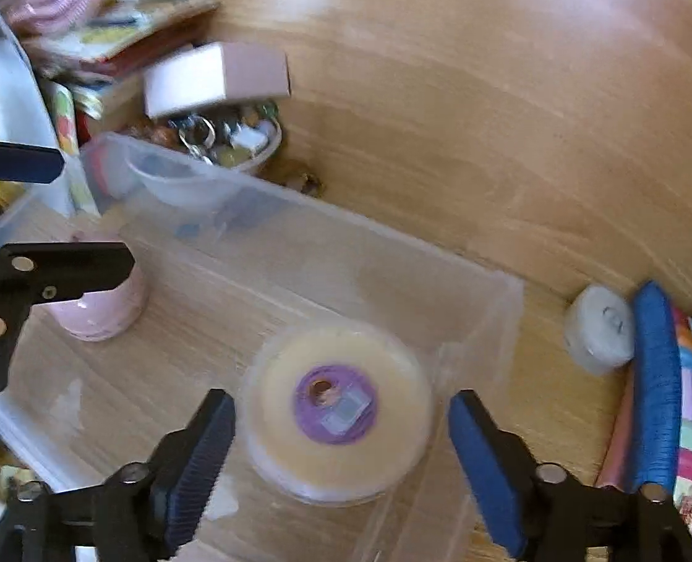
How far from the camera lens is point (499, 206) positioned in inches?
9.87

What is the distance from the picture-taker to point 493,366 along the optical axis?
0.138 m

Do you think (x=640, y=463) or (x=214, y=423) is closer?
(x=214, y=423)

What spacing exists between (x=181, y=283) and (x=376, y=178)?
0.156m

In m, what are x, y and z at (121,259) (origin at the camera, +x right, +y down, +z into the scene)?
(-0.080, -0.009, 0.120)

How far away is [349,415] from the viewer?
124 mm

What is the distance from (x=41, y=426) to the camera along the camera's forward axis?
15.1cm

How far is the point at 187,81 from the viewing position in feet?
0.633

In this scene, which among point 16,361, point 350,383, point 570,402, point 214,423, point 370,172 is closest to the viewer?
point 214,423

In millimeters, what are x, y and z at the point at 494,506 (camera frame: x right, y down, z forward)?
(33, 49, 69)

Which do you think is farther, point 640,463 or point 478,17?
point 478,17

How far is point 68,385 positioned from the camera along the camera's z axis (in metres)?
0.170

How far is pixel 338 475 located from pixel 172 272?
6.88 inches

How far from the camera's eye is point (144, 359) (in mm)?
190

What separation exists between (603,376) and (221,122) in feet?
1.061

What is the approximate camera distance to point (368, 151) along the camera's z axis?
26.4cm

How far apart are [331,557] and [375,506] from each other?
0.034 meters

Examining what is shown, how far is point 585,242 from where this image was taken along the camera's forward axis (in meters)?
0.236

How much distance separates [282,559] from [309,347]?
0.344ft

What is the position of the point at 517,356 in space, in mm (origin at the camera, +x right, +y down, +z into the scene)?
(115, 49, 233)

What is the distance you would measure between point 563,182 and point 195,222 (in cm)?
24.4

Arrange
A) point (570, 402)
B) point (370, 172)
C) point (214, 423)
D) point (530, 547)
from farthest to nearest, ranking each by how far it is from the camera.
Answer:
point (370, 172) → point (570, 402) → point (214, 423) → point (530, 547)

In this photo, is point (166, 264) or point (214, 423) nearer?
point (214, 423)
